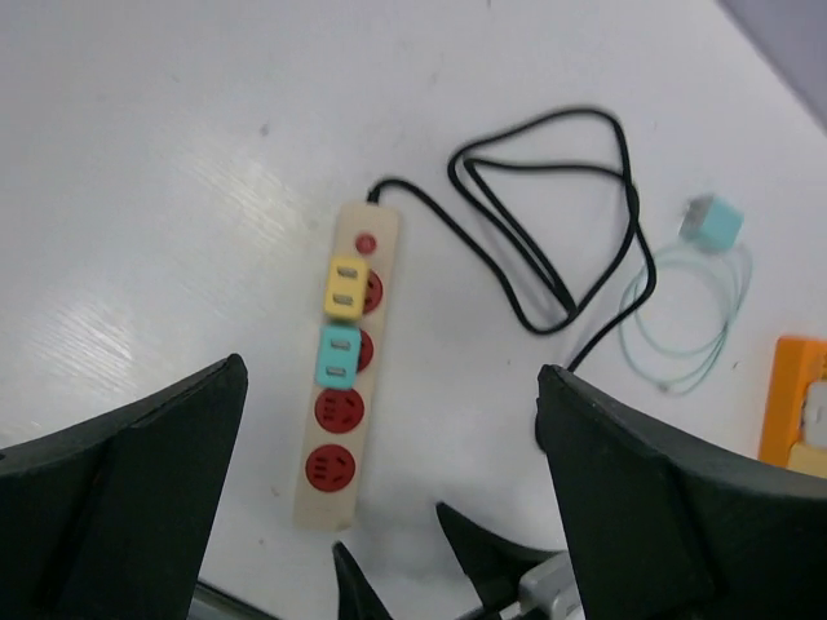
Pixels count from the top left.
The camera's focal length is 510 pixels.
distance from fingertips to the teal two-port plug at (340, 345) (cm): 19
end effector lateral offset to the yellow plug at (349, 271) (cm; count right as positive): -4
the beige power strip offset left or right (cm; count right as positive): -3
